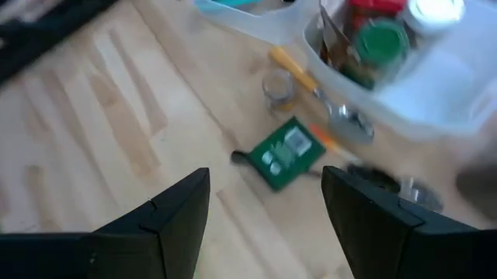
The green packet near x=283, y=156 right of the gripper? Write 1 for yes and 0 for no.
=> 1
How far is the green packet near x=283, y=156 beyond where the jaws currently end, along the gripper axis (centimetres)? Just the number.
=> 17.9
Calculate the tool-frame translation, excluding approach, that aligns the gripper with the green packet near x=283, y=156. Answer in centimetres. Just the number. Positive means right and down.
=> [3.2, 7.0]
